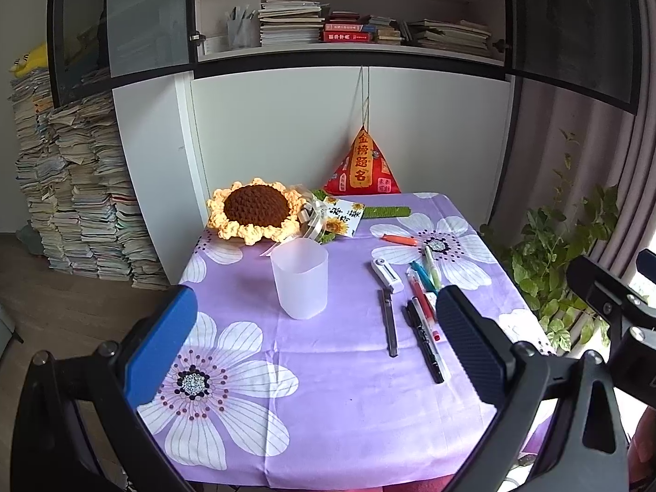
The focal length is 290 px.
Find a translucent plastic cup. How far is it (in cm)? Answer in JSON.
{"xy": [299, 260], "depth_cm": 39.1}
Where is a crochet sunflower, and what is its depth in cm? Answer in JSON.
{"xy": [252, 211], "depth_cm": 52.7}
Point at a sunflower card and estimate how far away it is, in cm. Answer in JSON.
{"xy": [345, 214], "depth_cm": 58.2}
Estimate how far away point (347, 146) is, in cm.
85.6
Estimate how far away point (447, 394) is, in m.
0.27
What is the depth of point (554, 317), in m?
0.53
